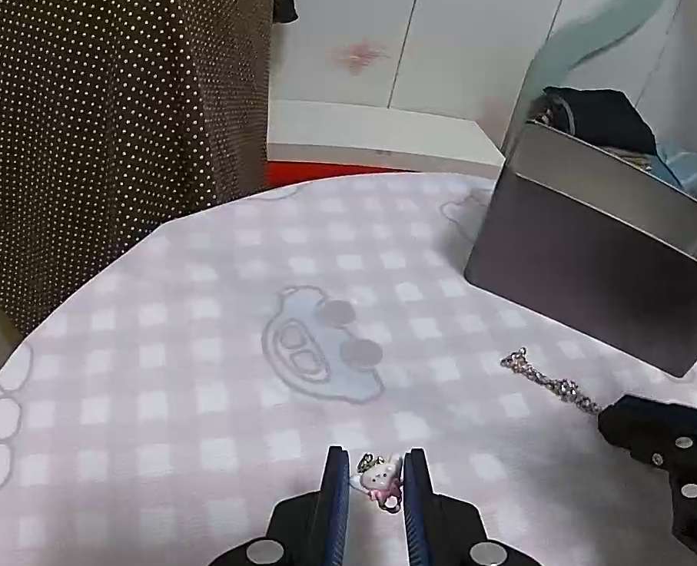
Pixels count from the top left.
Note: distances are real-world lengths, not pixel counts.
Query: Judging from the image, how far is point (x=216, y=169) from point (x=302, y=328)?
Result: About 0.425 m.
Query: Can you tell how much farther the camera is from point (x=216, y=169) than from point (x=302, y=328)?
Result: About 0.364 m.
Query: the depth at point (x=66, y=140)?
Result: About 0.493 m.
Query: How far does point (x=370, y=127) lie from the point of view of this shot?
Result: About 1.155 m.
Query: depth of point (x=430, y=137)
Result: About 1.159 m.
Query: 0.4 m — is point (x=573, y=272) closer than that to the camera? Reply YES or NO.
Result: YES.
